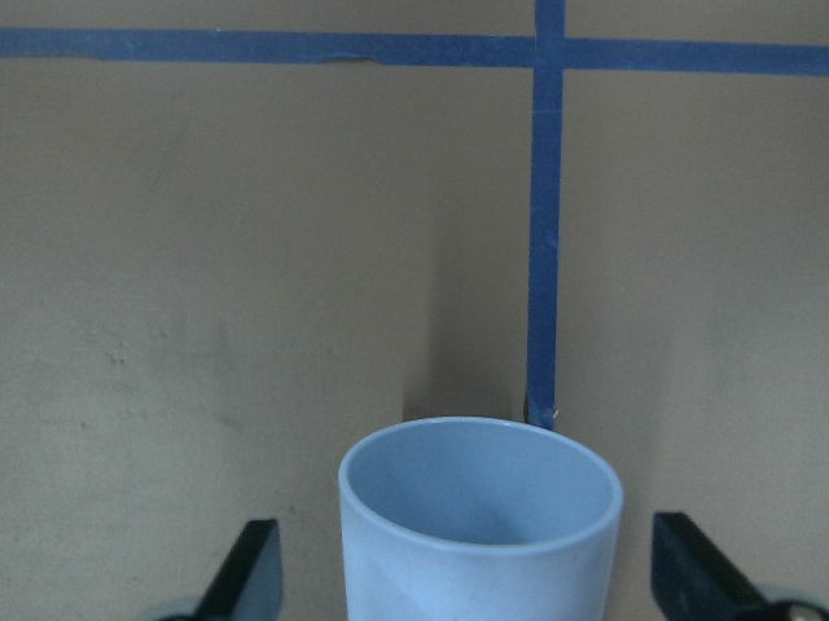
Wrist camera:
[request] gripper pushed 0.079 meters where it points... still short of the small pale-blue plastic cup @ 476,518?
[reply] No
